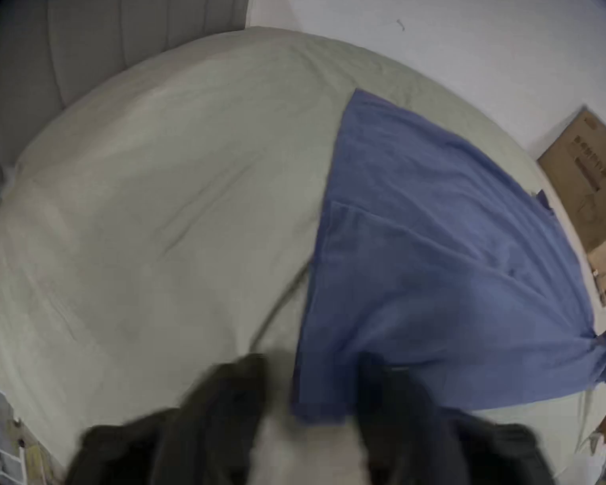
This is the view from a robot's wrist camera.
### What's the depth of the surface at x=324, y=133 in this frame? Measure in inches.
7.8in

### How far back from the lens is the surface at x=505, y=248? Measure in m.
0.172m

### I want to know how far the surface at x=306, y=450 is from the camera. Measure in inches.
2.9in

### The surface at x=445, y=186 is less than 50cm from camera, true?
yes

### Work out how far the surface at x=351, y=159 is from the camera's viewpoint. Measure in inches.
7.3in

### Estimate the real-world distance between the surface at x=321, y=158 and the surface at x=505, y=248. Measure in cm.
20.7cm

